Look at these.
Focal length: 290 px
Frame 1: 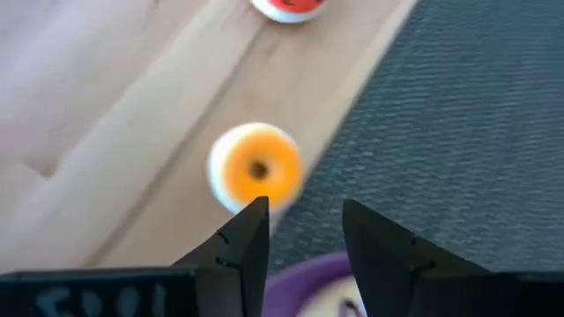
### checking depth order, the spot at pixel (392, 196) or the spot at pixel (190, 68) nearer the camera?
spot at pixel (190, 68)

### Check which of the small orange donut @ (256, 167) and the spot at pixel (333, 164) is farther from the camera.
spot at pixel (333, 164)

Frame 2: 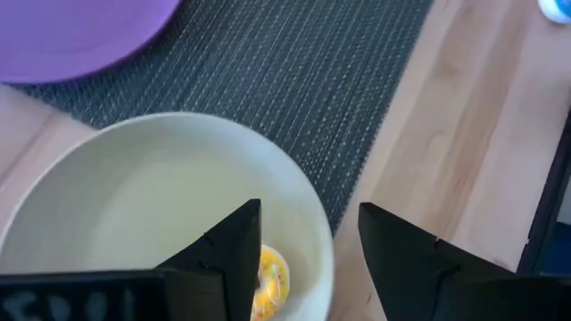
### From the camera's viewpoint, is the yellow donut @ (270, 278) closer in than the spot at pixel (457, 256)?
No.

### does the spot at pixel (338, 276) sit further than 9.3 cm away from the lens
Yes.

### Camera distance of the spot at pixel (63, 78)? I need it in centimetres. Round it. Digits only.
18

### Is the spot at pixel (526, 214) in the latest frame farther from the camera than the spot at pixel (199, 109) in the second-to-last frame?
Yes.

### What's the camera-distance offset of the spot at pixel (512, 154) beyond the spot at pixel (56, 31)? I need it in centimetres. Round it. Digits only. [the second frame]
5

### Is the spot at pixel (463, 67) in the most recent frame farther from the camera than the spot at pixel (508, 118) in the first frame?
Yes.

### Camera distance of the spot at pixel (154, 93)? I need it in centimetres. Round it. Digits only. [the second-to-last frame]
15

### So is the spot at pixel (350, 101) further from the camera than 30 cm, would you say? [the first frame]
No.

